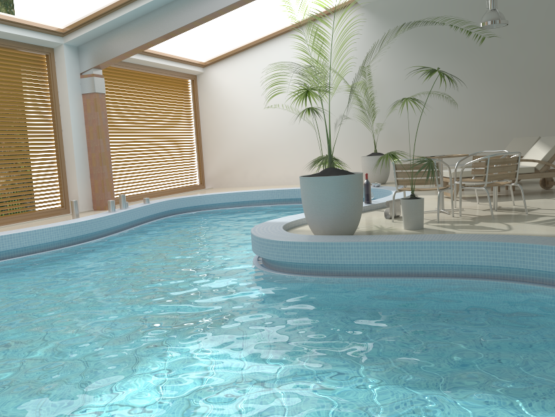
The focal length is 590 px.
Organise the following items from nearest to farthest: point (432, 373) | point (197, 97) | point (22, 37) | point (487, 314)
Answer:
point (432, 373), point (487, 314), point (22, 37), point (197, 97)

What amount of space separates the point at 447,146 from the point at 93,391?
11.8 metres

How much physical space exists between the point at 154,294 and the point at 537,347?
3.19 metres

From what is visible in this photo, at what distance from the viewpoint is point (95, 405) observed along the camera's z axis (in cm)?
296

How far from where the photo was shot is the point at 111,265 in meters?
6.85

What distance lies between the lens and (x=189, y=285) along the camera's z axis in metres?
5.49

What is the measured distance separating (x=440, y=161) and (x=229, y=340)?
385cm

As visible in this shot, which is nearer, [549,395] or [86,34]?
[549,395]

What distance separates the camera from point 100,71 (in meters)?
11.2

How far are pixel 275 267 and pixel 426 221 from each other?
2.01m

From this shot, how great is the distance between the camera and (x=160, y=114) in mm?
14462

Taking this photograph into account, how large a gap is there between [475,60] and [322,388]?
11.9 metres

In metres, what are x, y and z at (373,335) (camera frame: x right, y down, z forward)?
(0.60, 0.80, 3.73)

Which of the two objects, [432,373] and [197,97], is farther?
[197,97]

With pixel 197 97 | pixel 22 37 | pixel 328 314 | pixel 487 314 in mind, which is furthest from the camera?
pixel 197 97

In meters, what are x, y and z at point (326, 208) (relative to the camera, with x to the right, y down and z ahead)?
(0.48, 0.00, 5.88)

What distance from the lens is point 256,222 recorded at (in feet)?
32.4

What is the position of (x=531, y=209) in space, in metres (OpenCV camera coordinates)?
(3.13, 0.01, 7.28)

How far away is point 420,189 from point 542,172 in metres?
2.93

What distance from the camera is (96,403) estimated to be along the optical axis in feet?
9.80

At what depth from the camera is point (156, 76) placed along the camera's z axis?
14.4 metres

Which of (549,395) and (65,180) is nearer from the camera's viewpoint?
(549,395)

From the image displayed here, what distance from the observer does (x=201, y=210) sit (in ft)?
41.2
